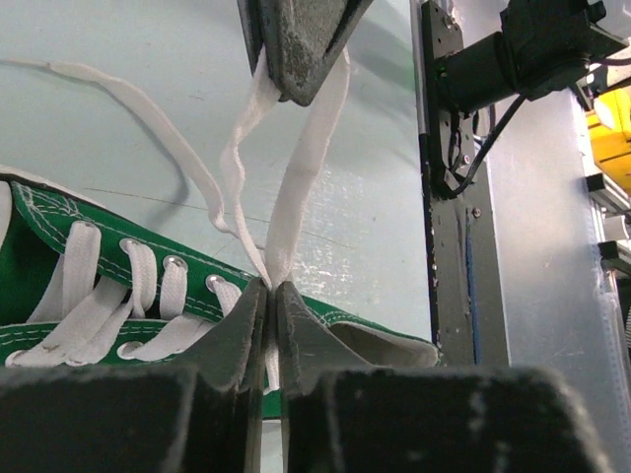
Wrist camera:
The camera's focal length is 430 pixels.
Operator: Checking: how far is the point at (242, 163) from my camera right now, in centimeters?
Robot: 26 centimeters, roughly.
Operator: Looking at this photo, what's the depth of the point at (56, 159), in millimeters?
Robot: Close to 184 millimeters.
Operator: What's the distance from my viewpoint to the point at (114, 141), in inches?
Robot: Depth: 8 inches.
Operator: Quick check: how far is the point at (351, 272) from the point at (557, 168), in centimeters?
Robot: approx 53 centimeters
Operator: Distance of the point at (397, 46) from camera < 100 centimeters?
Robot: Yes.
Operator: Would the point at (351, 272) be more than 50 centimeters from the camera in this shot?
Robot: No.
